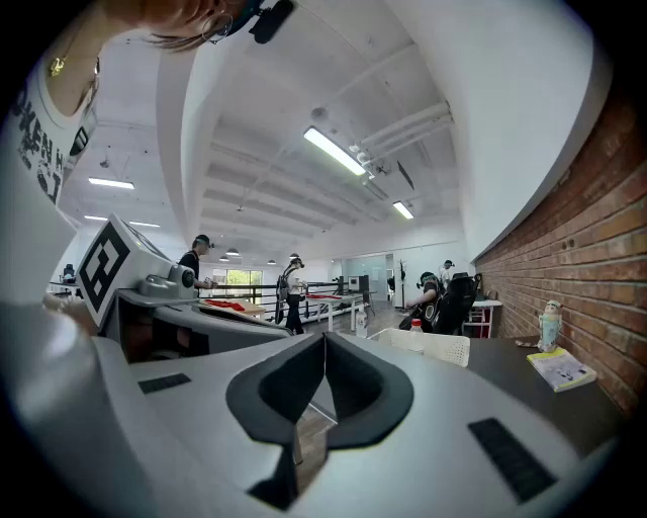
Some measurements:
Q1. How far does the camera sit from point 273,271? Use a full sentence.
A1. Relative to the camera, point 273,271 sits at a depth of 5815 millimetres.

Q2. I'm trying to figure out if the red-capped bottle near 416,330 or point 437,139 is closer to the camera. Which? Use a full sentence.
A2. In this photo, of the red-capped bottle near 416,330 and point 437,139, the one closer to the camera is the red-capped bottle near 416,330.

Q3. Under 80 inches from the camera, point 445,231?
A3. no

